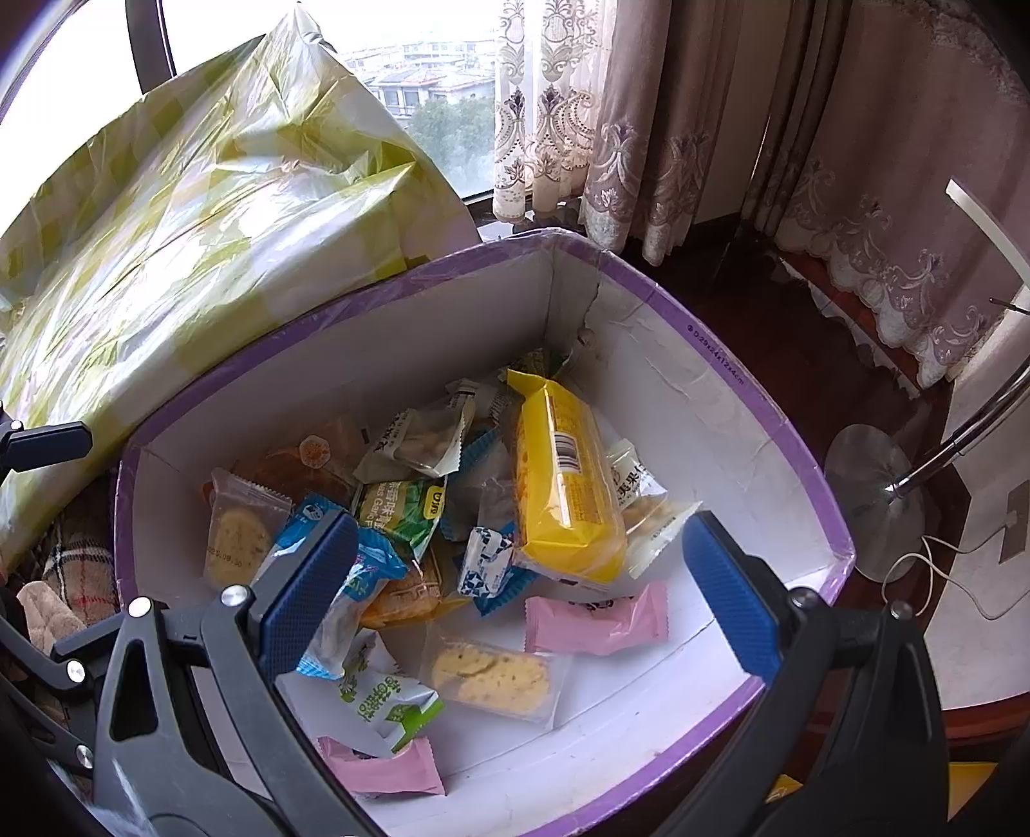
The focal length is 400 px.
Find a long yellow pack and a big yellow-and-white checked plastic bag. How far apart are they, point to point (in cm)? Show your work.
Long yellow pack: pixel (567, 477), depth ≈ 18.6 cm
Big yellow-and-white checked plastic bag: pixel (226, 213), depth ≈ 21.3 cm
Offset in the image plane ≈ 30.4 cm
Depth offset = 21.3 - 18.6 = 2.7 cm
Total distance = sqrt(offset in the image plane^2 + depth offset^2) = sqrt(30.4^2 + 2.7^2) = 30.5 cm
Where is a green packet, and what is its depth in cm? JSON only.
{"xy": [403, 509], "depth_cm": 19.5}
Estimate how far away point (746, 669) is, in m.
0.061
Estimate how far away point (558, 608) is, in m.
0.193
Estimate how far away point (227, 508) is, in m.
0.165
